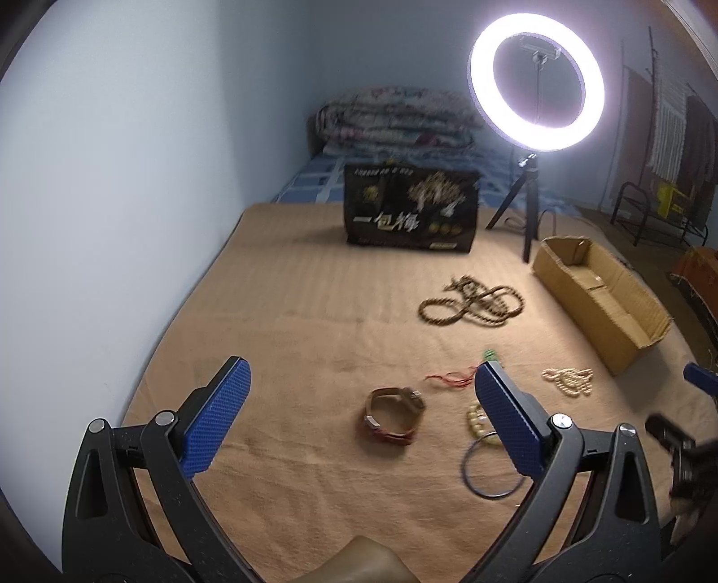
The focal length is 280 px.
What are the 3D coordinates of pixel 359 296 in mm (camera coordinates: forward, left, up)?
(391, 1, -19)

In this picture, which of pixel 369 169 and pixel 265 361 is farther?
pixel 369 169

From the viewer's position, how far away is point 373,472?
0.21m

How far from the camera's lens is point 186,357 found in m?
0.30

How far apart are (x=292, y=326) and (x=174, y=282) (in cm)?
22.1

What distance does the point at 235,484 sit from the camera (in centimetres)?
18.8

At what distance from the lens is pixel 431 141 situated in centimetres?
107.8

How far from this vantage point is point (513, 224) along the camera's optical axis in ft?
1.88

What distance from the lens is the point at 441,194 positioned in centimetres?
43.6

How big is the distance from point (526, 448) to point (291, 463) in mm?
221

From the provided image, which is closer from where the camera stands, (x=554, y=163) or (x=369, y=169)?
(x=369, y=169)

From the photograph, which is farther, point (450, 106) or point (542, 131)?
point (450, 106)

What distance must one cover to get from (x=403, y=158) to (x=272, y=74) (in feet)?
2.10

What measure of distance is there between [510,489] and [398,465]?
0.376 feet

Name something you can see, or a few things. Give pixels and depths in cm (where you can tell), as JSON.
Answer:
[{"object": "dark bead necklace", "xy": [471, 302]}, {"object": "tan blanket", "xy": [292, 323], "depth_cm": 35.1}, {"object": "black printed bag", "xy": [411, 208], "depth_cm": 45.7}, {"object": "thin dark bangle", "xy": [491, 467]}, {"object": "brown leather watch", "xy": [395, 414], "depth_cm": 25.3}, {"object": "tripod", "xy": [531, 196], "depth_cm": 42.7}]

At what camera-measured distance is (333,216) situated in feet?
1.94

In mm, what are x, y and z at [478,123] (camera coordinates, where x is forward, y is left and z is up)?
(990, -518, 702)

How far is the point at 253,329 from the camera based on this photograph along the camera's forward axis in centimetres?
34.1
